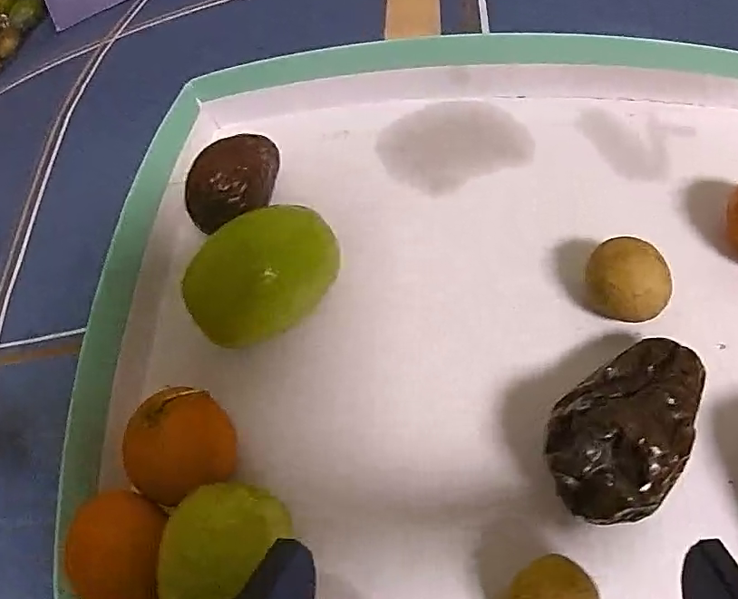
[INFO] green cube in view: N
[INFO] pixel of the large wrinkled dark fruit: (625, 430)
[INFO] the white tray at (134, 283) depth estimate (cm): 19
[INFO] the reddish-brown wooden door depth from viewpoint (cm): Not in view
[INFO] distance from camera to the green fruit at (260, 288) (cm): 16
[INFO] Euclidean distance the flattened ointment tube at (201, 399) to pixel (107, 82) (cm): Flattened ointment tube not visible
